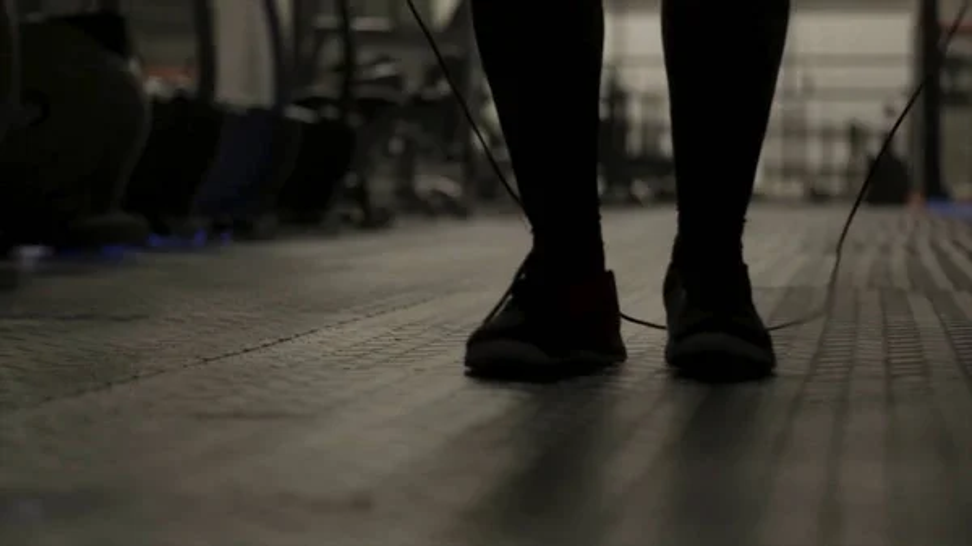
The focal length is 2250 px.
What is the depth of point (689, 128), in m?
2.189
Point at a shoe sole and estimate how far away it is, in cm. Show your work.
Location: (532, 362)
Edge pixels: (465, 360), (624, 360)
Apparent size = 624 - 465 = 159 px
Actual size ≈ 15.5 cm
Distance = focal length × actual size / apparent size = 2250 × 15.5 / 159 = 219.3 cm
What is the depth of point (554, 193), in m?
2.183
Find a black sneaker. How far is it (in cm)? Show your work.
Location: (549, 331)
Edge pixels: (467, 352), (619, 311)
Apparent size = √((619 - 467)² + (352 - 311)²) = 157 px
Actual size ≈ 15.5 cm
Distance = focal length × actual size / apparent size = 2250 × 15.5 / 157 = 222.1 cm
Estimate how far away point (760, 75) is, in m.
2.178
